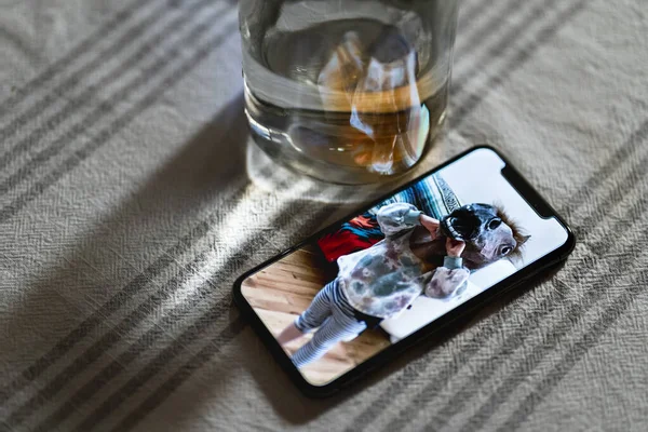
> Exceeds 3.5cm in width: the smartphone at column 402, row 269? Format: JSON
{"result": true}
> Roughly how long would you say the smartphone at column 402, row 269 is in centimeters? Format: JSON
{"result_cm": 13.2}
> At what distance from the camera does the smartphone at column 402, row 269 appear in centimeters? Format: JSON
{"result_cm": 48.4}
